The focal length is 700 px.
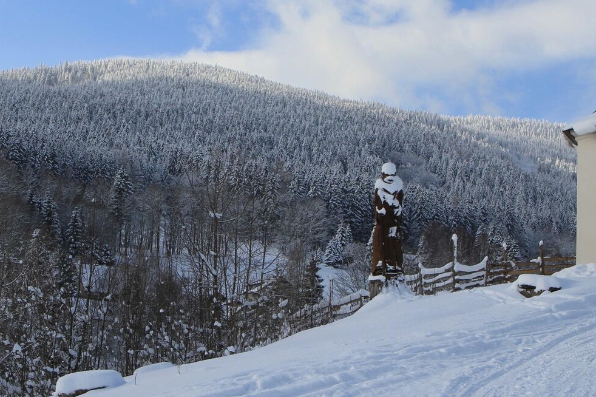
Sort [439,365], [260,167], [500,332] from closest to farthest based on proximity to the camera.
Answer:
[439,365] < [500,332] < [260,167]

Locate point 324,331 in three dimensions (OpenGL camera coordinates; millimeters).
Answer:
(486, -2698, -14512)

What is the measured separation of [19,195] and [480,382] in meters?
41.2

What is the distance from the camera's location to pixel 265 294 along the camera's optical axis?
25.0 meters

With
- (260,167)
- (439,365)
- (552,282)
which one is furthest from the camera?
(260,167)

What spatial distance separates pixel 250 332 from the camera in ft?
83.9

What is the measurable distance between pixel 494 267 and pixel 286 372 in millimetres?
17566

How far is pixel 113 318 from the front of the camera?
32.2 meters

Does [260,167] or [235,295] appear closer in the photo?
[235,295]

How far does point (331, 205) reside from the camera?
68.1m

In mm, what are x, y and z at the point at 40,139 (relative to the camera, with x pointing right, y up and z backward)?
(-27836, 6354, -72684)

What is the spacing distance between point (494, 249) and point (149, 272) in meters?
37.0

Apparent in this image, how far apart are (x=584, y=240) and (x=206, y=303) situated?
13.0 m

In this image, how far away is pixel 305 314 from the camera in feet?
78.8

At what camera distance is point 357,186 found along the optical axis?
72463 mm

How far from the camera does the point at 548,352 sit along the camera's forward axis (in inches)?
411

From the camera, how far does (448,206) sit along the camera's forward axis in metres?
74.5

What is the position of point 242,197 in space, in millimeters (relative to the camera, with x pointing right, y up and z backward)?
(-2271, 27, -27998)

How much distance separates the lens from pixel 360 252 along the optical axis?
57865mm

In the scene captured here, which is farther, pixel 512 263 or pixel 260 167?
pixel 260 167

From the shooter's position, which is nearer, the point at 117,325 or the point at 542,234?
the point at 117,325

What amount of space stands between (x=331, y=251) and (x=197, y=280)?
28613mm

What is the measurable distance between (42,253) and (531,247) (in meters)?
64.6
